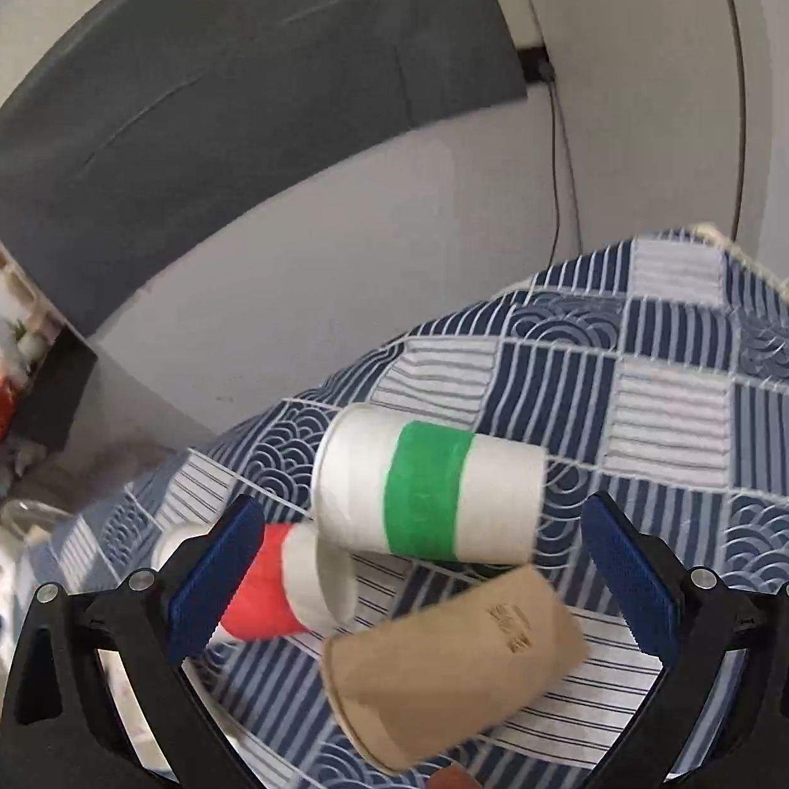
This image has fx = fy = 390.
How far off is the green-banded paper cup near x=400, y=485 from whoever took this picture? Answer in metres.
Roughly 0.147 metres.
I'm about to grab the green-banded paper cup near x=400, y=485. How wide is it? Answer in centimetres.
Best guess: 5.6 centimetres.
